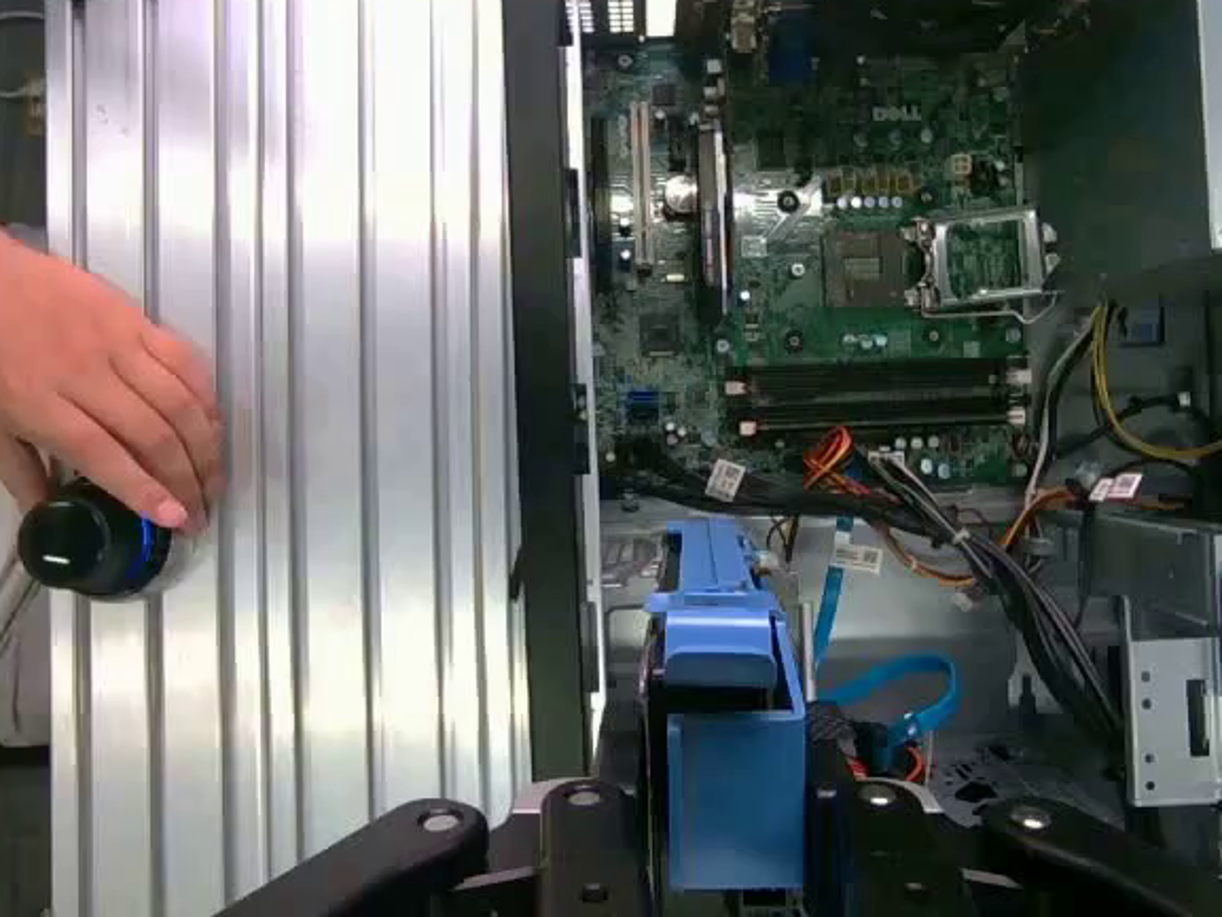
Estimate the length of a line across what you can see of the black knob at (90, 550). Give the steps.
Real size ~ 4.6 cm
Endpoints: (68, 589), (119, 503)
Size in the image = sqrt((119 - 68)**2 + (589 - 503)**2) = 100 px
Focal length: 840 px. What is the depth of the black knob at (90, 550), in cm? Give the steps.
Depth = focal length * real size / size in the image = 840 * 4.6 / 100 = 38.6 cm
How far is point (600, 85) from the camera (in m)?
0.448
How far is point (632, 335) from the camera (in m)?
0.447
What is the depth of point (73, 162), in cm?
46.4
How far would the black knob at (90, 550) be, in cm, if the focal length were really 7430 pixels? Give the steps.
Depth = focal length * real size / size in the image = 7430 * 4.6 / 100 = 341.8 cm
